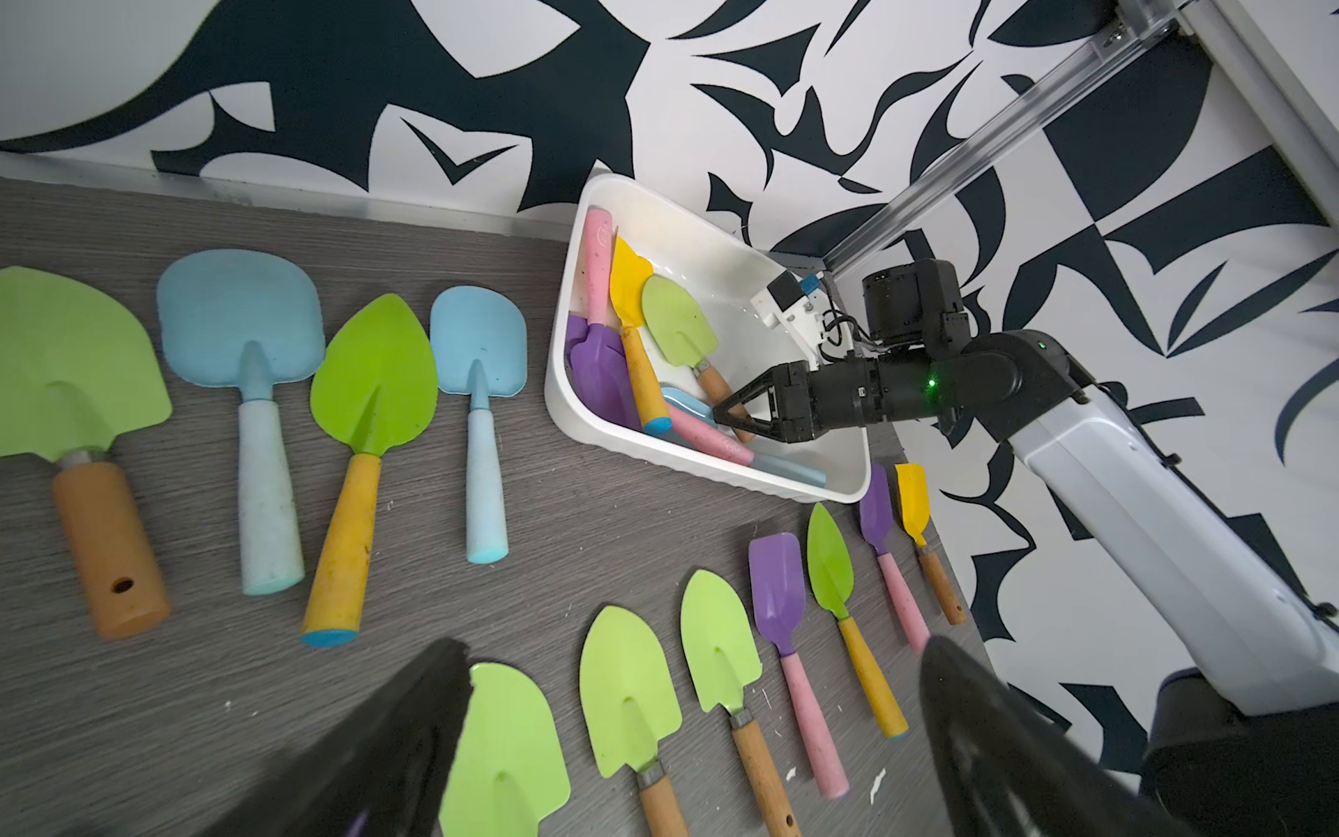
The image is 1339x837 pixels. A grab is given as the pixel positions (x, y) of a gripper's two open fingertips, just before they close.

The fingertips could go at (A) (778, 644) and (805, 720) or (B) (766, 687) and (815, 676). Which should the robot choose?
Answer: B

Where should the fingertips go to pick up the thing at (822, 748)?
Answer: [[764, 672], [805, 649]]

